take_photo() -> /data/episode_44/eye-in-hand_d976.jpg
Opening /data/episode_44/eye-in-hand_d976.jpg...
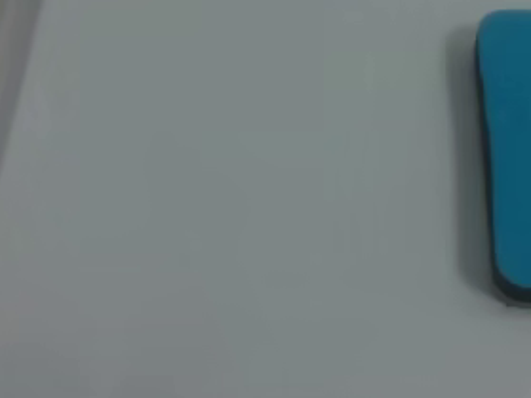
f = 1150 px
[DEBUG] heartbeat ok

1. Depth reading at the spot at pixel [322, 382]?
about 0.369 m
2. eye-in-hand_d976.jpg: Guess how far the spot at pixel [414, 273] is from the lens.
about 0.387 m
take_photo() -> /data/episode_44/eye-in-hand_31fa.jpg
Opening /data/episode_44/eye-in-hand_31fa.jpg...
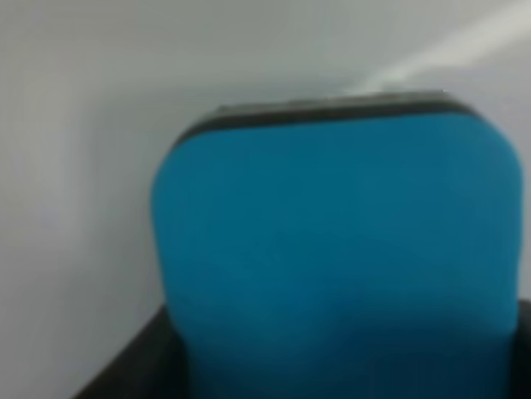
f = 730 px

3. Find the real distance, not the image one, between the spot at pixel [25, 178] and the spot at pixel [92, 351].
about 0.034 m
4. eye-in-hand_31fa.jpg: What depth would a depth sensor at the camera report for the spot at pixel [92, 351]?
about 0.139 m
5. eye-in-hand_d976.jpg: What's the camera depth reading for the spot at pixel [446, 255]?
about 0.389 m
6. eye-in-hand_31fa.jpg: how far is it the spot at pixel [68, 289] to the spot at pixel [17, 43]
about 0.045 m
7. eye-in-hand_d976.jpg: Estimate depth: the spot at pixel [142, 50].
about 0.441 m
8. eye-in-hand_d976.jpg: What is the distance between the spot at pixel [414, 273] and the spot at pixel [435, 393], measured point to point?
about 0.042 m
